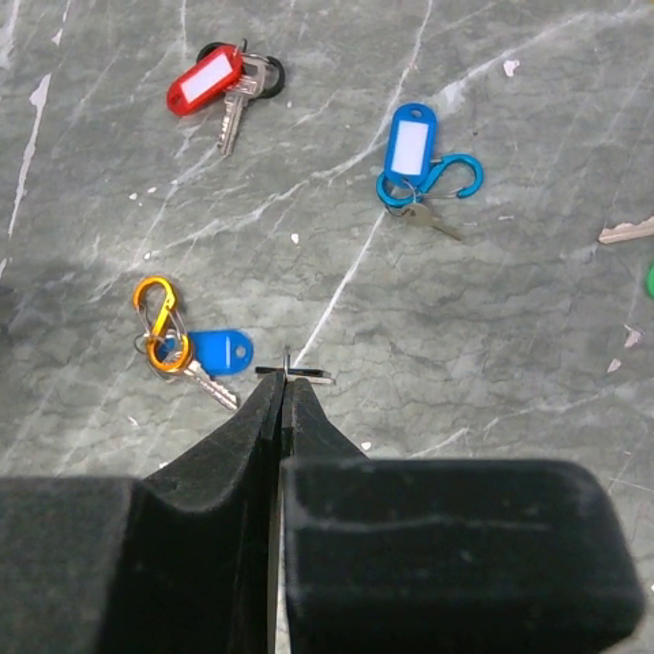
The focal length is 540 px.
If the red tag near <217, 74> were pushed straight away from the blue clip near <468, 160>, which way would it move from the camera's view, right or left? Left.
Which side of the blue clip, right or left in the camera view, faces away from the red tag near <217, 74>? Right.
